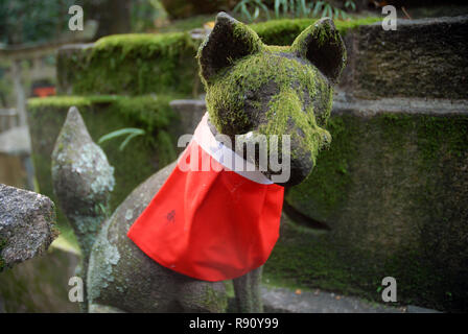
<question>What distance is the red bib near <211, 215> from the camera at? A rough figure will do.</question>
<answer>Roughly 82cm.</answer>
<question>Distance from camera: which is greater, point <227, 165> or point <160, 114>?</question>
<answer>That would be point <160, 114>.</answer>
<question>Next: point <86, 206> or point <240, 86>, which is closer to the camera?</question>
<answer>Should be point <240, 86>.</answer>
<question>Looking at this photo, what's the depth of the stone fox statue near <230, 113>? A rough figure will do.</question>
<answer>Approximately 71cm.</answer>
